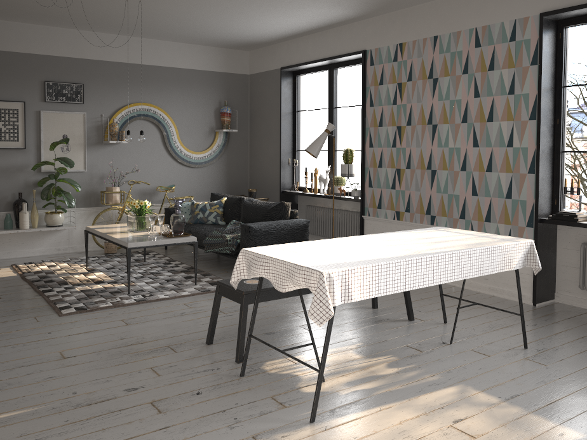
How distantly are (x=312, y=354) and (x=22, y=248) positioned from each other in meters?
4.99

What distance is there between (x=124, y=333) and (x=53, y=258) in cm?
340

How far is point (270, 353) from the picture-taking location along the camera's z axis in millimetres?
3923

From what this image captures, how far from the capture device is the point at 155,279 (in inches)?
238

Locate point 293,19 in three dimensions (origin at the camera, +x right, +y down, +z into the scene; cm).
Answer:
(0, -245, 671)

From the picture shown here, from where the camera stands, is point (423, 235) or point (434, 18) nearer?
point (423, 235)

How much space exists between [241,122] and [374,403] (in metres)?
6.47

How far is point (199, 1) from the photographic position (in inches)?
233

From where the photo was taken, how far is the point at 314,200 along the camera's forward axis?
8.25 meters

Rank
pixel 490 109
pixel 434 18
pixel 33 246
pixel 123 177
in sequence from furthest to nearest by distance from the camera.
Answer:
pixel 123 177 → pixel 33 246 → pixel 434 18 → pixel 490 109

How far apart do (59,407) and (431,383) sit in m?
2.11

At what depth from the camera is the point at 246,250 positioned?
343 centimetres

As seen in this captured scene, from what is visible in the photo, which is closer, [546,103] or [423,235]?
[423,235]

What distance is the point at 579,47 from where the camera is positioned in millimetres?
35005

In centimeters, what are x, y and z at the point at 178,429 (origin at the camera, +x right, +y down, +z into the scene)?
(-57, 104, 288)

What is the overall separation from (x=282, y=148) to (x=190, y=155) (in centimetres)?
141

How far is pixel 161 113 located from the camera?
26.7 ft

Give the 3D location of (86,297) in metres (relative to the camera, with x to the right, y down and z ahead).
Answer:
(-1.91, 0.71, 5.26)

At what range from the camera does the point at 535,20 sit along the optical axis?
4939mm

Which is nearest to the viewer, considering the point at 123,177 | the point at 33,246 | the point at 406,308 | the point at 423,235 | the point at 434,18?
the point at 423,235

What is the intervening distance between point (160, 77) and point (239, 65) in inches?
53.7

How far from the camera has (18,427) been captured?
2.89 m
